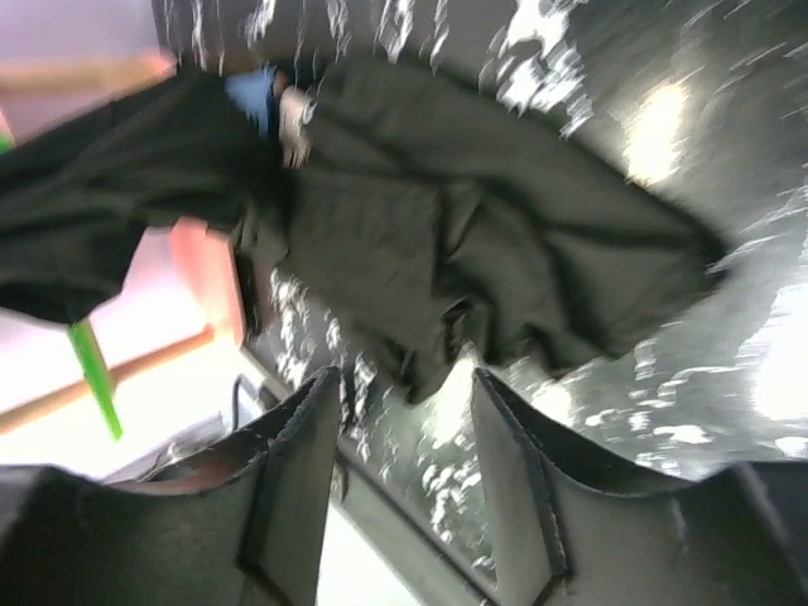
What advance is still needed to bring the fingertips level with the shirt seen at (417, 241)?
The shirt seen at (417, 241) is 0.162 m ahead.

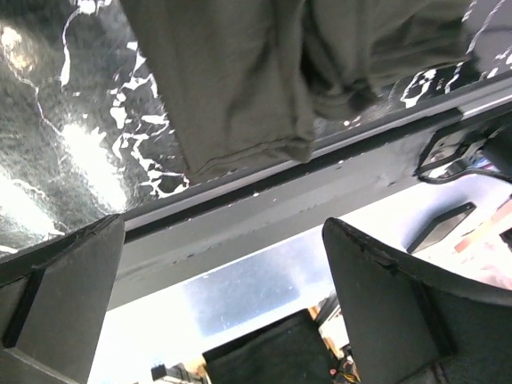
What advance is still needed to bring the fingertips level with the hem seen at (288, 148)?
The hem seen at (288, 148) is 0.084 m ahead.

